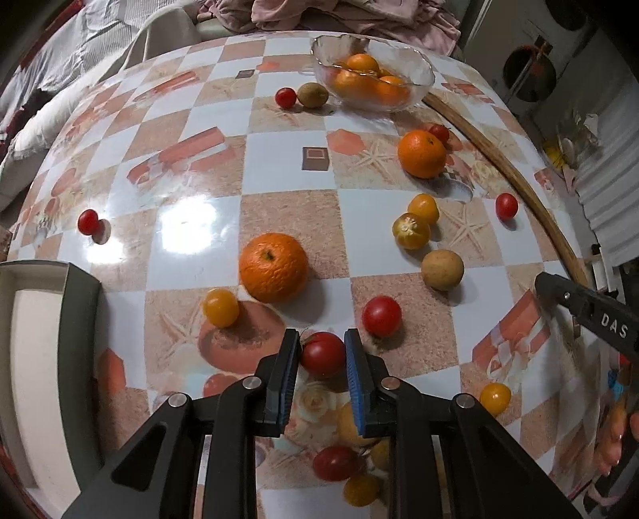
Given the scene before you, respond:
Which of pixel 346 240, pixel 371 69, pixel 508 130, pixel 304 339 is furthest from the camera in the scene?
pixel 508 130

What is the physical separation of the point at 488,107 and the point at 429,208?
28.2cm

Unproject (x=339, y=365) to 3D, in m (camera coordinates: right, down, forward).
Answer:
(0.009, 0.045, 0.112)

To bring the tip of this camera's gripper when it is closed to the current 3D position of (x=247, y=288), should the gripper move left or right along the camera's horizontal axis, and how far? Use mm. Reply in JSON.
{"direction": "left", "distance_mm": 37}

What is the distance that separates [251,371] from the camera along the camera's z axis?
123 mm

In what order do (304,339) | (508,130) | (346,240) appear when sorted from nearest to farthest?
(304,339) < (346,240) < (508,130)

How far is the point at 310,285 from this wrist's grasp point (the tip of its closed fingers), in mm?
30

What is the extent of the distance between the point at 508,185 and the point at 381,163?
14.7 cm

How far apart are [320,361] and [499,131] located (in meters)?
0.34

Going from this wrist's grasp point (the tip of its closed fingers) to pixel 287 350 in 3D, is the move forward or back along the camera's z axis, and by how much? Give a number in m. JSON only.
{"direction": "back", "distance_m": 0.031}

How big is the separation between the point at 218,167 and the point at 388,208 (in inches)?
5.09

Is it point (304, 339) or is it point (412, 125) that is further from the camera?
point (412, 125)

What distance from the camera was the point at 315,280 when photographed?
0.466ft

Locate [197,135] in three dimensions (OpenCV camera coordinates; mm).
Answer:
(-109, -121, 172)

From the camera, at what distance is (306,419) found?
11.7 centimetres

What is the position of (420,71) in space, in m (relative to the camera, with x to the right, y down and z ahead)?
(0.106, -0.216, 0.183)

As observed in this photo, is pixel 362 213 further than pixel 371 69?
No

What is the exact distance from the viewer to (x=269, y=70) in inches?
8.41

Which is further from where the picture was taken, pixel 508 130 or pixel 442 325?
pixel 508 130

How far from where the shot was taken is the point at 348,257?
0.15 m

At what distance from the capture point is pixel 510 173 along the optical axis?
17.9 centimetres

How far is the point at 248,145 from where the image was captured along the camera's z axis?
0.17 meters

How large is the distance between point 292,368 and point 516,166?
0.31 meters

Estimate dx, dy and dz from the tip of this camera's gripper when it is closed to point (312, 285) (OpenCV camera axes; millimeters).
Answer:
(-5, -27, 10)

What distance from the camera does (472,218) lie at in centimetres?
16.8

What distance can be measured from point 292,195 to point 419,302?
10.7 centimetres

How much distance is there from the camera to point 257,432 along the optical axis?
0.215 ft
